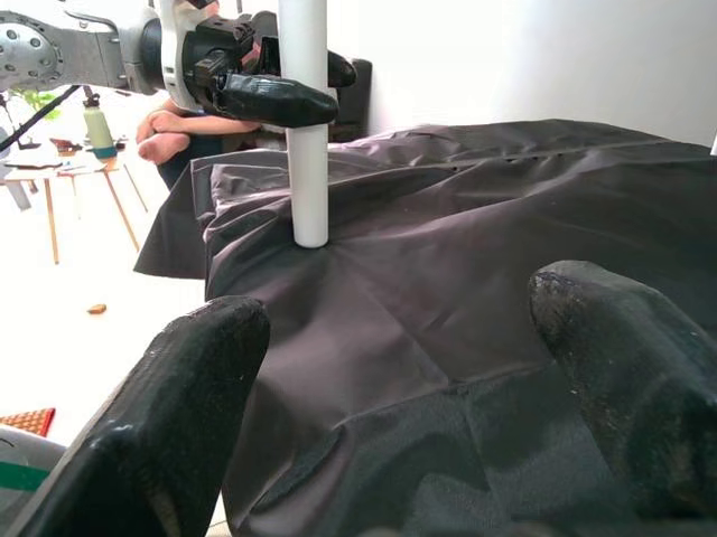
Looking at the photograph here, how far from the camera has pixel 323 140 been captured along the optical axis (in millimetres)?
282

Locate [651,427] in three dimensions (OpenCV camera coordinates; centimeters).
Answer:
(4.3, 2.5, 6.5)

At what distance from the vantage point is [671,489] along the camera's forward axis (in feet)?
0.20

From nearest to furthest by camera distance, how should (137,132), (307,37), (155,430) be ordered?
(155,430) < (307,37) < (137,132)

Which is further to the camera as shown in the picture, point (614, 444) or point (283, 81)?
point (283, 81)

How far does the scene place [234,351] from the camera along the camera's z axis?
0.08 meters

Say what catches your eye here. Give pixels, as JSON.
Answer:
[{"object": "seated person", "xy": [168, 124]}]

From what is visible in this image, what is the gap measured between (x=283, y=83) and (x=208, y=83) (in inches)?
1.84

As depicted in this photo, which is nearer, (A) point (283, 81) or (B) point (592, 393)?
(B) point (592, 393)

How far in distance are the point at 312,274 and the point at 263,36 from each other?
0.502 ft

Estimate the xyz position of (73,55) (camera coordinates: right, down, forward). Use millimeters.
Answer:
(-179, -129, 286)

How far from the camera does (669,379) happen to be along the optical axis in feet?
0.21

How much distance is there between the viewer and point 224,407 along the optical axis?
0.08 metres

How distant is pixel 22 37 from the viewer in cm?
27.2

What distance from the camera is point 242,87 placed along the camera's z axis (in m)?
0.25

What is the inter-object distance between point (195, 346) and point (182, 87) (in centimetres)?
24.0

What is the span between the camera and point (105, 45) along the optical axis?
0.936 ft
